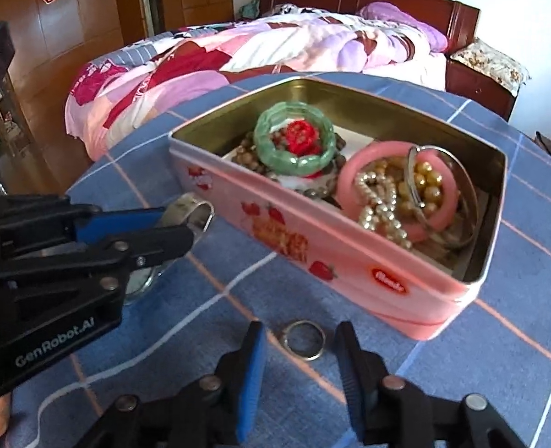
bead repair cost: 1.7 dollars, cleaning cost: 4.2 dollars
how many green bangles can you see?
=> just one
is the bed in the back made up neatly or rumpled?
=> it's rumpled
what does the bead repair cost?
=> 1.7 dollars
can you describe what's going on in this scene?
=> a black robot gripper is reaching toward a small ring on a blue cloth with pale lines. behind the ring is a pink container holding bangles and beads, and there's a bed with colorful covers in the background. another gripper arm comes in from the left, near a shiny metal band.
Camera-to-surface at (164, 315) range in centimetres? Roughly is fine. Don't use digits.
=> thirteen centimetres
